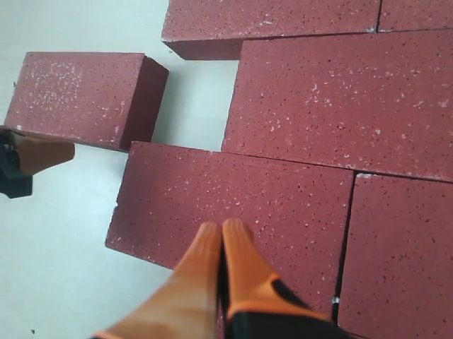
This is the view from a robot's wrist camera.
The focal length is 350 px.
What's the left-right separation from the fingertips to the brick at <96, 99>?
Left: 159 mm.
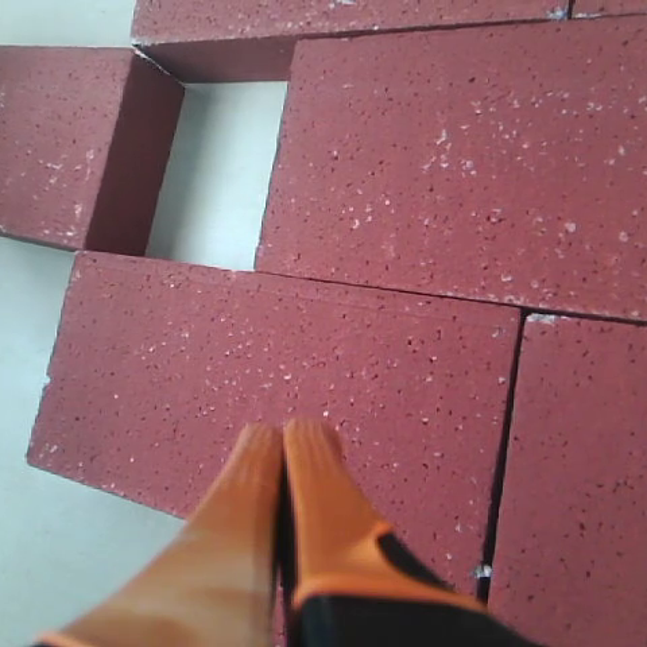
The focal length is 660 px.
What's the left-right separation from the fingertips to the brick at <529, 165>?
Right: 100 mm.
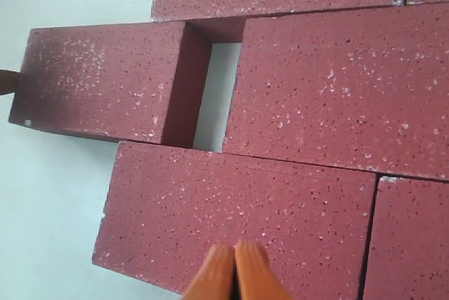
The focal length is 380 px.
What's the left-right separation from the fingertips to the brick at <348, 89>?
Right: 83 mm.
